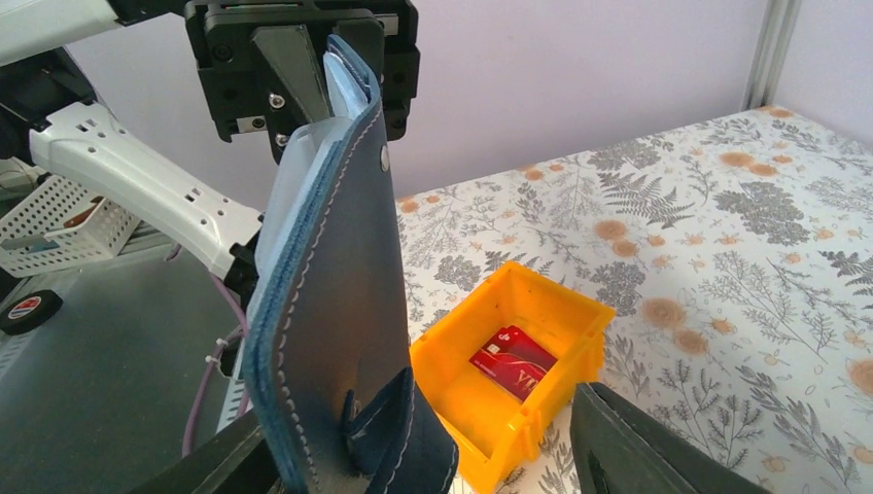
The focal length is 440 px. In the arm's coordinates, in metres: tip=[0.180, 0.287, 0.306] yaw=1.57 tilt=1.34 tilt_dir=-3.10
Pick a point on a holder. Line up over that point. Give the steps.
Holder: pixel (329, 298)
Where the gripper would land: below the image
Gap right in the image ≈ -0.012 m
Gap up in the image ≈ -0.003 m
Image right, in the arm's axes = (cos(yaw), sin(yaw)) = (cos(1.57), sin(1.57)) = (0.001, 1.000)
Image up, in the arm's axes = (-sin(yaw), cos(yaw)) = (-1.000, 0.001)
Move = gap right × image right + gap up × image up = -0.012 × (0.001, 1.000) + (-0.003) × (-1.000, 0.001) = (0.003, -0.012) m
New position = tip + move = (0.180, 0.287) + (0.003, -0.012) = (0.183, 0.275) m
Distance to move = √(0.003² + (-0.012)²) = 0.012 m
Already lined up (within 0.02 m)? 0.012 < 0.02, so yes
